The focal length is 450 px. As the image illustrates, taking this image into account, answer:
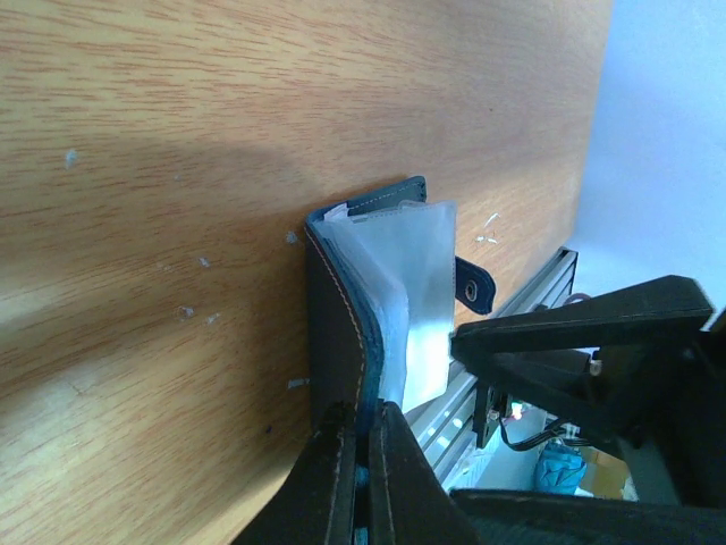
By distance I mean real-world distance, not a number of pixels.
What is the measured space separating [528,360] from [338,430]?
0.390 feet

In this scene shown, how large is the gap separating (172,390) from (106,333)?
1.05 inches

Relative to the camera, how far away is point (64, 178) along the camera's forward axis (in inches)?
3.40

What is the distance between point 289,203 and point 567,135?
41.7cm

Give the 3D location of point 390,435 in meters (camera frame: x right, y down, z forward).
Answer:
(0.005, 0.028, 0.076)

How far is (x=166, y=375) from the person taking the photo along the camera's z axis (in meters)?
0.115

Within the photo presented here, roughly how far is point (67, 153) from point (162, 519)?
0.100m

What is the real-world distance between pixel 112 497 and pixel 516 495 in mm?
98

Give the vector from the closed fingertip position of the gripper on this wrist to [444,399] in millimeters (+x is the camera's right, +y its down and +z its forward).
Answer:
(58, 55, 210)

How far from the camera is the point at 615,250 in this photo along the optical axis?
641 mm

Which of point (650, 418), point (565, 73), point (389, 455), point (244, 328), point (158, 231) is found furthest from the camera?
point (565, 73)

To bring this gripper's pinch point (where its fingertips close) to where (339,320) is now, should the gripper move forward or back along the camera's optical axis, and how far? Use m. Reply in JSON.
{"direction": "forward", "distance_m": 0.026}

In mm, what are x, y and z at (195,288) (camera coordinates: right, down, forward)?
(-43, 5, 117)

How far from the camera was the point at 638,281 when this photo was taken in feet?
2.102

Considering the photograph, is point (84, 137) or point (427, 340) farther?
point (427, 340)

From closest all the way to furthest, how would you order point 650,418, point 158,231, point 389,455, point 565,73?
point 389,455 → point 158,231 → point 650,418 → point 565,73

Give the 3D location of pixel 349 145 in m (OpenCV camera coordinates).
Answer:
(-0.003, -0.044, 0.159)

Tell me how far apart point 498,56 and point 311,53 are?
0.169 meters

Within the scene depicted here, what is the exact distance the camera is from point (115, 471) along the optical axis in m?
0.108

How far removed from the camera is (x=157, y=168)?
0.333ft

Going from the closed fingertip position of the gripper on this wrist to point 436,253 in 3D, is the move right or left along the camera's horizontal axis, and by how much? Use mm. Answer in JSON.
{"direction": "right", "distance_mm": 28}

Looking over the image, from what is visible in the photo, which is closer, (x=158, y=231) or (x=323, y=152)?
(x=158, y=231)

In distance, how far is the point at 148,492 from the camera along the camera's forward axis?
4.63 inches

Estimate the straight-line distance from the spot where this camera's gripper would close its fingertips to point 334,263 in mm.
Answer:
44

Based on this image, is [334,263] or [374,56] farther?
[374,56]

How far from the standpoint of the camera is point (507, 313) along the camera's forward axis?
405mm

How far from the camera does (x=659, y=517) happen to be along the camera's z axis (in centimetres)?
9.0
